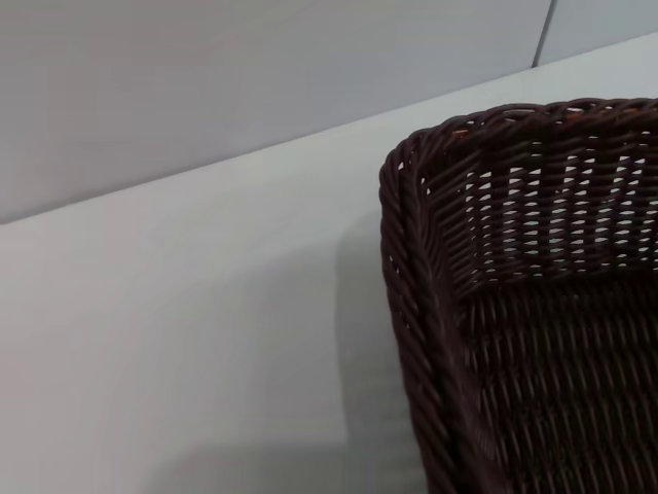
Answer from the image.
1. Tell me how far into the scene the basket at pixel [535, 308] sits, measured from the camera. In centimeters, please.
Approximately 33.0 centimetres
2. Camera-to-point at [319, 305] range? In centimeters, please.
Approximately 34.1 centimetres
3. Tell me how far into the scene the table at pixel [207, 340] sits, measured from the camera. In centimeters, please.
Approximately 32.7 centimetres
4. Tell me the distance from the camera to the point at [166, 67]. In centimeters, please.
Approximately 34.7 centimetres
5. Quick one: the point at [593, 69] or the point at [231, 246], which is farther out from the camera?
The point at [593, 69]
